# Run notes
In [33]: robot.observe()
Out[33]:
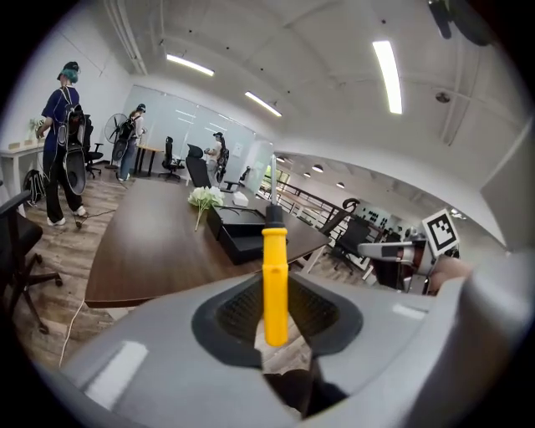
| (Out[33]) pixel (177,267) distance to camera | 0.8 ft |
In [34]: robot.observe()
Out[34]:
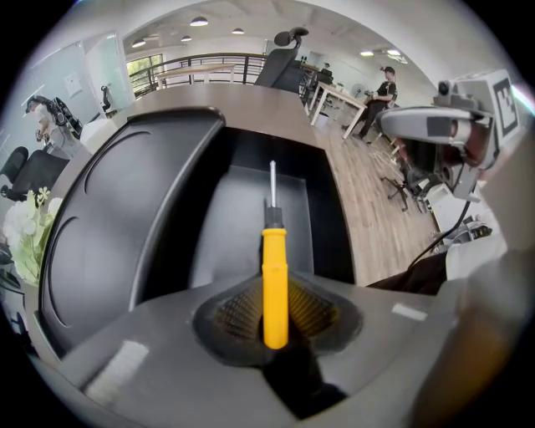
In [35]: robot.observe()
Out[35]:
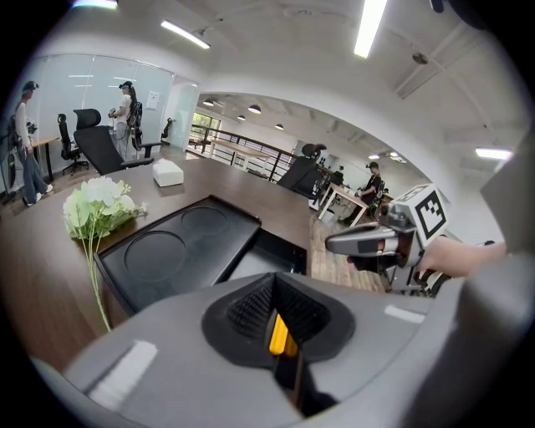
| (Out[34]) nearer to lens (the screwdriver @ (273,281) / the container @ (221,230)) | The screwdriver |
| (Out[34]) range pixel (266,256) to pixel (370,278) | 4.5 ft |
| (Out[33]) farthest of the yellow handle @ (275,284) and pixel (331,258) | Pixel (331,258) |
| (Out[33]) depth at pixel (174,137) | 8.7 ft |
